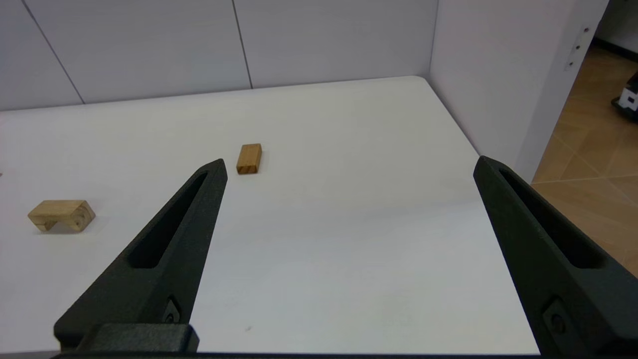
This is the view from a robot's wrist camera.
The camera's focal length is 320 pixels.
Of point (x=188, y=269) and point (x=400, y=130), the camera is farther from point (x=400, y=130).
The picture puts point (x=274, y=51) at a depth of 641 millimeters.
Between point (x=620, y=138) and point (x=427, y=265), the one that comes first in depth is point (x=427, y=265).
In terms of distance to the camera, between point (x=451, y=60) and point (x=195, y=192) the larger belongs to point (x=451, y=60).
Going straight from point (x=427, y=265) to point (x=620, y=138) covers 1912 millimeters.
